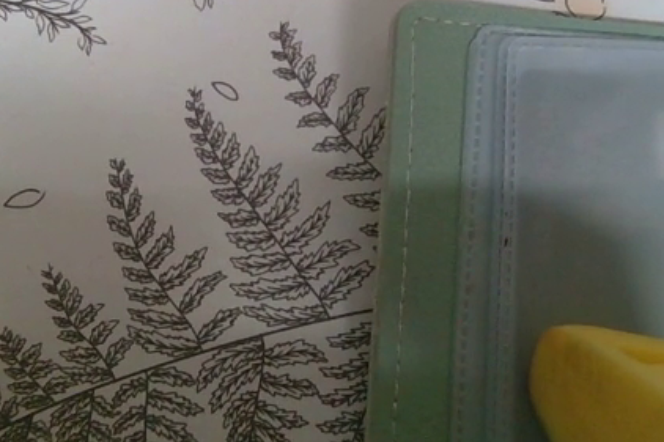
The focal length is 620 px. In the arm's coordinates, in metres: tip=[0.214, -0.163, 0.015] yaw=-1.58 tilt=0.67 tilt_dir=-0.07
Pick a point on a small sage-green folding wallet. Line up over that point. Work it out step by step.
Small sage-green folding wallet: pixel (578, 162)
Where the gripper would land: (276, 350)
Error right in the picture: about 0.048 m
Error up in the picture: about 0.028 m
Picture right, in the arm's axes = (cos(yaw), sin(yaw)) = (cos(-1.58), sin(-1.58)) = (-0.009, -1.000)
Picture up, in the arm's axes = (-sin(yaw), cos(yaw)) = (1.000, -0.009)
Move = error right * picture right + error up * picture up = 0.048 * (-0.009, -1.000) + 0.028 * (1.000, -0.009) = (0.028, -0.048) m
New position = tip + move = (0.214, -0.163) + (0.028, -0.048) = (0.242, -0.211) m
Distance to move = sqrt(0.028^2 + (-0.048)^2) = 0.056 m
Lined up to begin with (within 0.02 m)? 0.056 >= 0.02, so no
